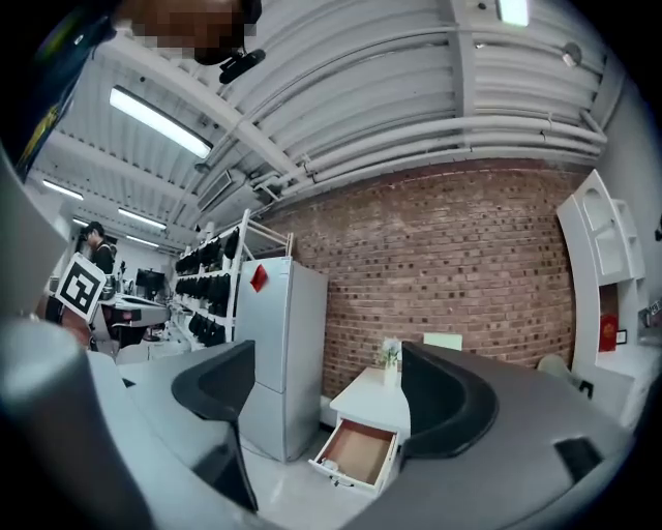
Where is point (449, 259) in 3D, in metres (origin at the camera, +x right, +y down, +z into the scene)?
(0.866, -0.050, 1.003)

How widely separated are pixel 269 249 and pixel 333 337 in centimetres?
123.1

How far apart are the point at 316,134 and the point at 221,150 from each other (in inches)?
43.10

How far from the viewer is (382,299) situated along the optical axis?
1185 mm

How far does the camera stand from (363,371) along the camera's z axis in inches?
43.98

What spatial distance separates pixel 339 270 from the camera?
4.630 feet

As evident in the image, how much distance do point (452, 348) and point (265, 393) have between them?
3.935 feet

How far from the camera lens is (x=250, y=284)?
98.1cm

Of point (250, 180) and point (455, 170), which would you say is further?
point (250, 180)

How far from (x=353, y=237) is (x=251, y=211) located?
62.49 inches

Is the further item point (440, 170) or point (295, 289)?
point (440, 170)

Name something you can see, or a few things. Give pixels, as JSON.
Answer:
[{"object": "drawer", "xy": [357, 454]}]

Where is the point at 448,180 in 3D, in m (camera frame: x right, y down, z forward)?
(1.016, -0.746, 1.088)

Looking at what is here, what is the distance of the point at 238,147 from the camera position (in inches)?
52.91

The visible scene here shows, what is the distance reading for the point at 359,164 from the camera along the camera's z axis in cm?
126.0

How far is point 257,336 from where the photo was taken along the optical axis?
0.91 metres

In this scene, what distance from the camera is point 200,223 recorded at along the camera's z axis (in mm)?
2379

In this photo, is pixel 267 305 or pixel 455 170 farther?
pixel 455 170
